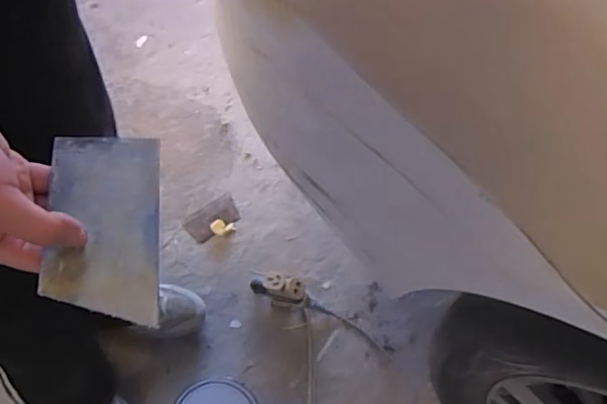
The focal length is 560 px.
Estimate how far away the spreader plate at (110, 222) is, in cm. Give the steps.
Edge pixels: (114, 137), (114, 318)
True size ≈ 12.2 cm
Size in pixels = 318 - 137 = 181 px
Depth = focal length * true size / size in pixels = 560 * 12.2 / 181 = 37.7 cm
